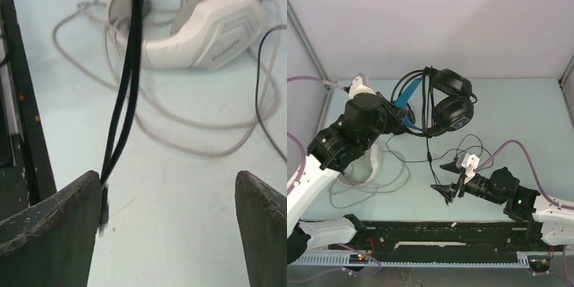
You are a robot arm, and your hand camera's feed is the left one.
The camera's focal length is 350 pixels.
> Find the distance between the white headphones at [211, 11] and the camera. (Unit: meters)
0.369 m.
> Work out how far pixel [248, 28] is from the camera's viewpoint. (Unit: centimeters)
39.0 cm.
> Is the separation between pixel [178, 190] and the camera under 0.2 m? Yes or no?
No.
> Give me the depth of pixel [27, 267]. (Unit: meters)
0.075 m.
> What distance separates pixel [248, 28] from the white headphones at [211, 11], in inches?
2.0 in.
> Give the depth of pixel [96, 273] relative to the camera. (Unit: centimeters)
31.5 cm.
